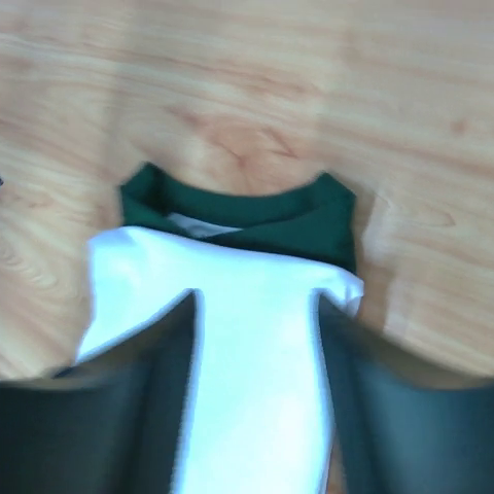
[request] Tell me the gap between the fingertips and the t-shirt at pixel (x=256, y=422). Report lengths in millimeters. No need to be exact.
[reply] 126 mm
